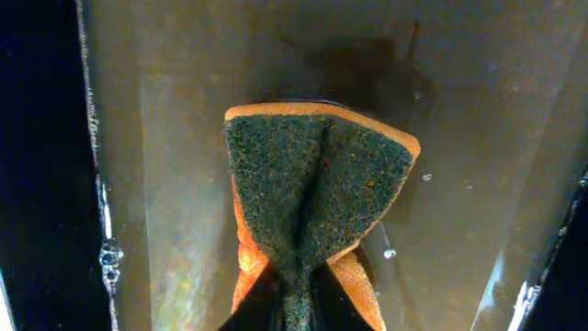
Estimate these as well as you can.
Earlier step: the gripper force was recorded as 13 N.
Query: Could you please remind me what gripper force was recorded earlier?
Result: It was 13 N.
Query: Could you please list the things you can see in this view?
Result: I can see a folded or pinched dark green and orange piece of soft material and a greyish, see-through-looking tray or panel with shiny edges.
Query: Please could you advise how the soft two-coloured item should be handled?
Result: Grip it gently by its narrow, pinched part.
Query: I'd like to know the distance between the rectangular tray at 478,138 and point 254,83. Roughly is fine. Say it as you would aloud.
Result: three inches
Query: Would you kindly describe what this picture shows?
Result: A close-up view from above shows a bunched, two-coloured piece of soft material over a dull grey-brown surface with shiny edges and dark areas at the sides.
